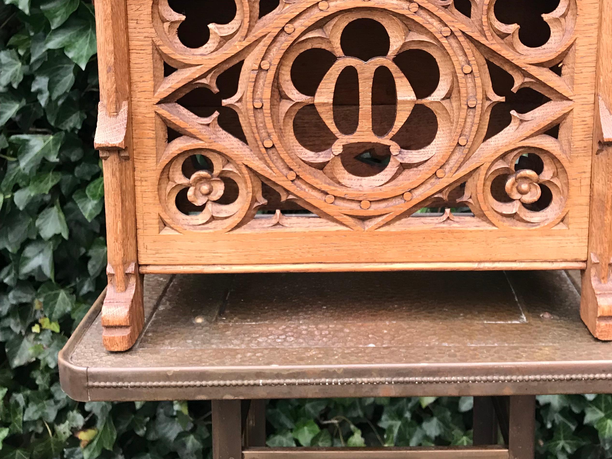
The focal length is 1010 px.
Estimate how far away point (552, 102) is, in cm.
72.7
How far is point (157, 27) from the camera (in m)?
0.705
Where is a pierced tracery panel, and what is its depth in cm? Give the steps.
Position in the image: (362, 95)
Edge pixels: (158, 98), (570, 95)
Span in pixels = sqrt((570 - 158)^2 + (98 - 95)^2) = 412 px
Actual span ≈ 29.5 cm
Distance from the camera = focal length * actual span / span in pixels = 1010 * 29.5 / 412 = 72.3 cm
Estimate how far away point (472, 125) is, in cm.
72.1
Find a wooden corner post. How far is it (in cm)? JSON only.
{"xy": [111, 103], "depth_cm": 69.0}
